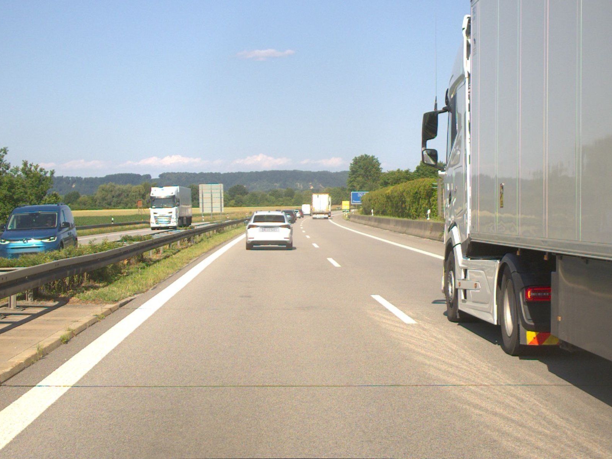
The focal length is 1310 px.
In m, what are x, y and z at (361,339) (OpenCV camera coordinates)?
(0.64, 1.25, 15.02)

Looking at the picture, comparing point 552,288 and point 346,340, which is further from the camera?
point 346,340

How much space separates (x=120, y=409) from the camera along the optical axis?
31.6ft

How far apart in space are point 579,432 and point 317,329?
7573 mm

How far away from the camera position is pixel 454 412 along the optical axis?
9.68 metres

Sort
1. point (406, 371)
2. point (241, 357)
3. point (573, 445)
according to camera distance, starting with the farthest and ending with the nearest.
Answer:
1. point (241, 357)
2. point (406, 371)
3. point (573, 445)

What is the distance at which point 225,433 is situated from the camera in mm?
8793

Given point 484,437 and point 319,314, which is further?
point 319,314

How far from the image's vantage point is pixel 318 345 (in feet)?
46.7

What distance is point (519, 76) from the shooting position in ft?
43.3

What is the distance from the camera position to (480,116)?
52.1ft

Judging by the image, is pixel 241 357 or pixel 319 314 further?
pixel 319 314

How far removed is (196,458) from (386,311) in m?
11.2

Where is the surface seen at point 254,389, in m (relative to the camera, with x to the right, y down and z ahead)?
(-0.43, 1.32, 10.86)

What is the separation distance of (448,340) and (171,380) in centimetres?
454

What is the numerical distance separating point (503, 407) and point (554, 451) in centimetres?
169

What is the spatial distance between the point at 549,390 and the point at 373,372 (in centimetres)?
178

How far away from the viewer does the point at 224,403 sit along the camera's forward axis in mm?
10081

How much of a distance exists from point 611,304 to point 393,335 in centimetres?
567

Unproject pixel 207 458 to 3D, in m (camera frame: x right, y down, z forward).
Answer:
(-0.59, 1.37, 7.87)

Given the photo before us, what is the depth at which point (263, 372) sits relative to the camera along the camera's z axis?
1192 cm

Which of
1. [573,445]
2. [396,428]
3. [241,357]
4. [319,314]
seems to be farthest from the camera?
[319,314]

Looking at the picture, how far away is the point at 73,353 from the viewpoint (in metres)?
13.4
